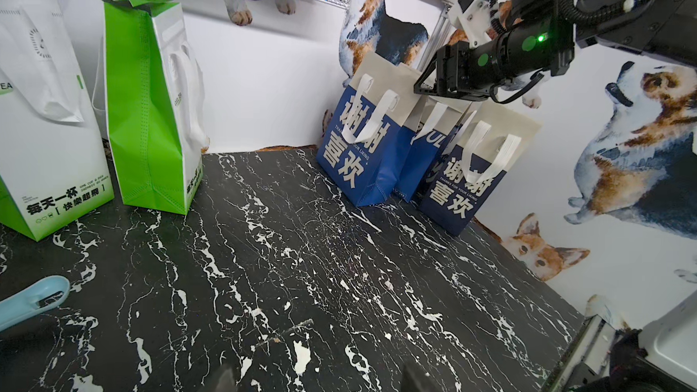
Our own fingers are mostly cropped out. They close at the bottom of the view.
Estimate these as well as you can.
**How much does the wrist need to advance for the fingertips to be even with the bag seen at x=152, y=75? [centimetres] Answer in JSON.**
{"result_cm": 30.5}

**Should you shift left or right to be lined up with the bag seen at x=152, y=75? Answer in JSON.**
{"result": "left"}

